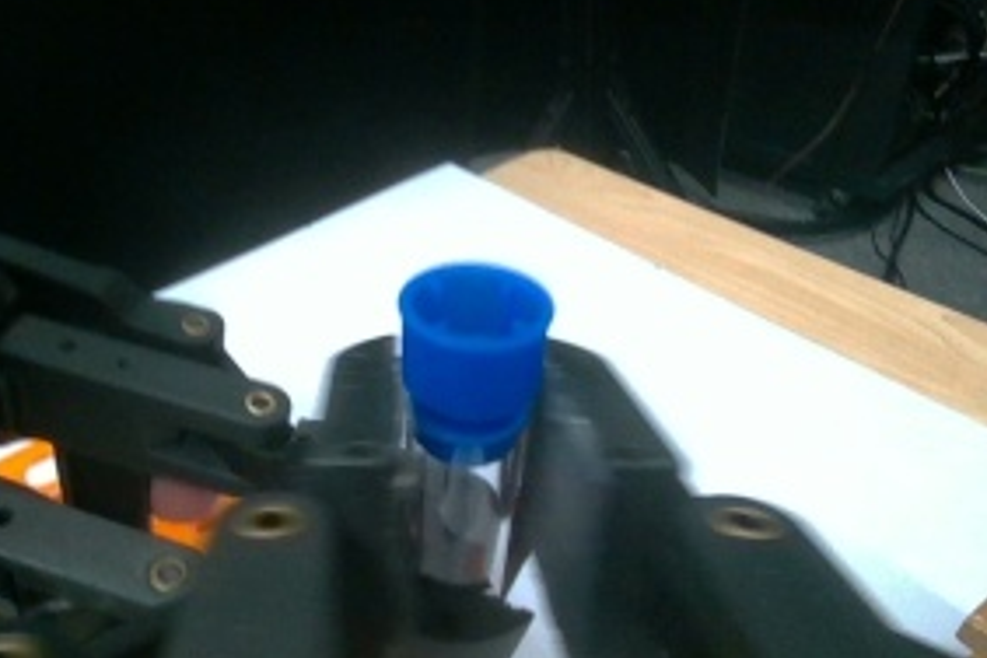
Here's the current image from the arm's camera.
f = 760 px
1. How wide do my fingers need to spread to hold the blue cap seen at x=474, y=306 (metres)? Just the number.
0.012
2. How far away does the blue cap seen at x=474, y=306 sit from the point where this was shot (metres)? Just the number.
0.071
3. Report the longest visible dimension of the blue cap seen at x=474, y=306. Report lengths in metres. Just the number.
0.019
